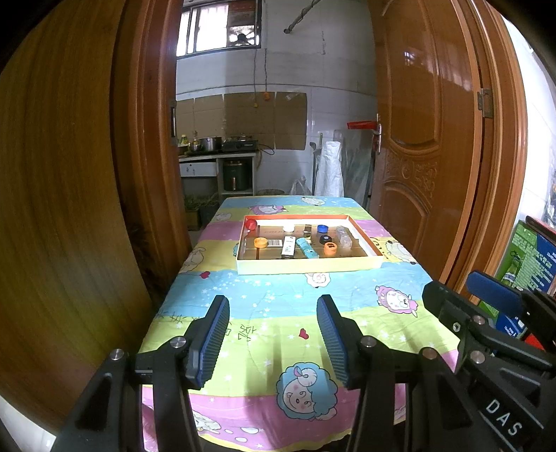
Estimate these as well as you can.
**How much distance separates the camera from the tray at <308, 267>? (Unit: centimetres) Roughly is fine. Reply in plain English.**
It's roughly 40 cm from the lens.

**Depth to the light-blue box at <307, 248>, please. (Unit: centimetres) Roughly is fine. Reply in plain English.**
The camera is 46 cm from the light-blue box at <307, 248>.

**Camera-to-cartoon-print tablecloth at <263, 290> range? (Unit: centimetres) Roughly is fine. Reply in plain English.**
Close to 36 cm.

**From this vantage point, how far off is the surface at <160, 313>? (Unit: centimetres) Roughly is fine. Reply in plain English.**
It's roughly 29 cm from the lens.

